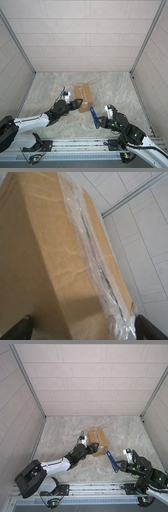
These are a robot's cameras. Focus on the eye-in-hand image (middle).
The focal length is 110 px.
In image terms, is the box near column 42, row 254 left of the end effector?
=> Yes.
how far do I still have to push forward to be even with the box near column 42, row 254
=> About 1.0 cm.
